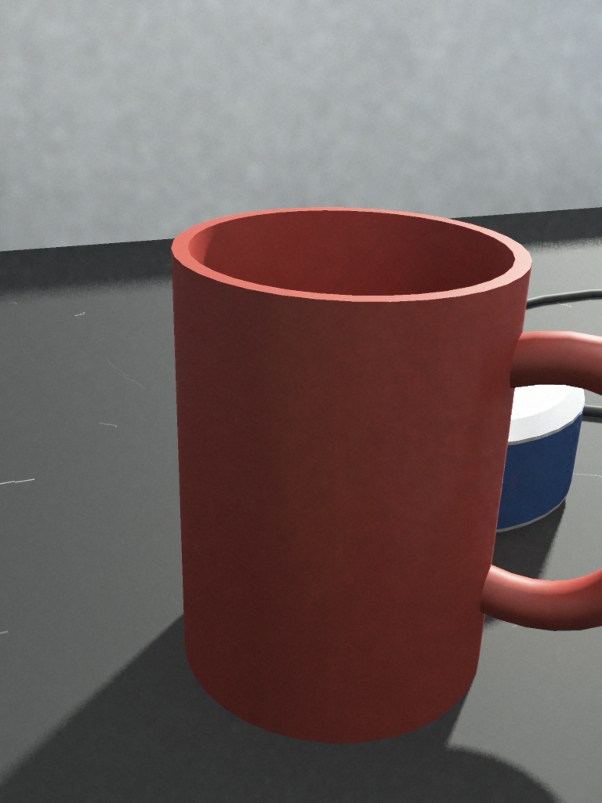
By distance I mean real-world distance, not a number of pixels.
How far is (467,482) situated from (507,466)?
0.075 m

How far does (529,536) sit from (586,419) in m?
0.085

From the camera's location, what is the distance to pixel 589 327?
40.6 cm

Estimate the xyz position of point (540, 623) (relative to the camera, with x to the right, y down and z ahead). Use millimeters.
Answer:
(48, 44, 181)

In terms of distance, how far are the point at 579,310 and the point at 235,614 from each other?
0.995ft

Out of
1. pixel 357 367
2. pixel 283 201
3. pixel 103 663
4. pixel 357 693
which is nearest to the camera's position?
pixel 357 367

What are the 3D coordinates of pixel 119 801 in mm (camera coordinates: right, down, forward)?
(-33, 72, 164)

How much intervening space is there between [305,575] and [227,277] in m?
0.054

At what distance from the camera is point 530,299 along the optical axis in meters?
0.429

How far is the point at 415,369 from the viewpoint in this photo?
0.147 meters

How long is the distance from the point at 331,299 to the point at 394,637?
0.220ft

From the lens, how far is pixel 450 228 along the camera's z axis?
0.626ft

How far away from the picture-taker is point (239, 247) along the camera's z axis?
19.2 centimetres

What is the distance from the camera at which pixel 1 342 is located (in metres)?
0.371

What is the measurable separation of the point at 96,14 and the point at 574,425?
0.352 metres

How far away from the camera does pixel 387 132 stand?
557 mm

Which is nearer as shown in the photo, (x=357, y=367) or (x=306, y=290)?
(x=357, y=367)

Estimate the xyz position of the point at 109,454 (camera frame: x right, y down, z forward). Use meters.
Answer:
(-0.060, 0.017, 0.285)

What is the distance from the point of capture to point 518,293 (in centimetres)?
15.6

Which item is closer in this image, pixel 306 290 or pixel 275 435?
pixel 275 435

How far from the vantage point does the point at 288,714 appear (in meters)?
0.177

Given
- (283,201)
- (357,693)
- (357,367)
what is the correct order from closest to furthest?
(357,367)
(357,693)
(283,201)
